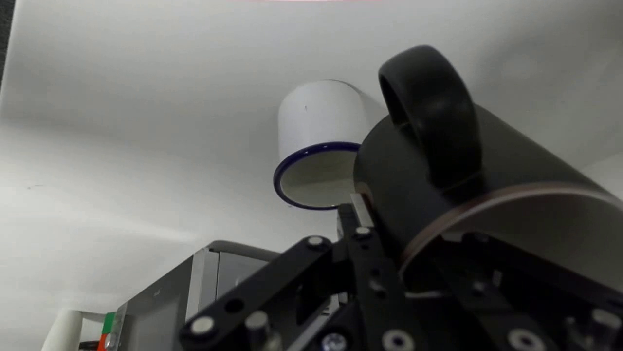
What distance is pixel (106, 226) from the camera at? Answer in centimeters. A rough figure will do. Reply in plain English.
Roughly 45 centimeters.
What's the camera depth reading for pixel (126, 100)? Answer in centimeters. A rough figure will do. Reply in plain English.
It's about 29 centimeters away.
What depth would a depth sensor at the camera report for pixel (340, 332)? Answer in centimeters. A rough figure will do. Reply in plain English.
It's roughly 9 centimeters from the lens.
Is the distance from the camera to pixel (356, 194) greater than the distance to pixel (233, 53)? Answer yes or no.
no
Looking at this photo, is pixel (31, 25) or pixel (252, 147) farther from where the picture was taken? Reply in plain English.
The more distant is pixel (252, 147).
